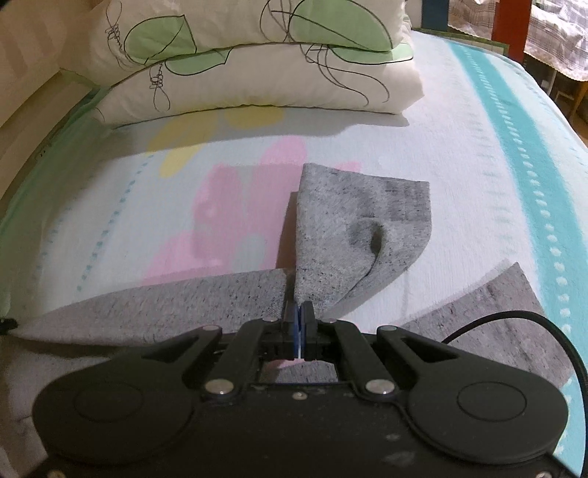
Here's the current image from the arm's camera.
Measured from the camera, the closer of the pillows seen at (x=257, y=66) and the bed seen at (x=459, y=177) is the bed.
distance from the spot at pixel (x=373, y=110) to the bed seen at (x=459, y=177) is roughly 0.153 m
From the camera's viewpoint, the closer of the spot at pixel (x=230, y=369) and the spot at pixel (x=388, y=460) is the spot at pixel (x=388, y=460).
The spot at pixel (x=483, y=175) lies at roughly 0.267 m from the camera.
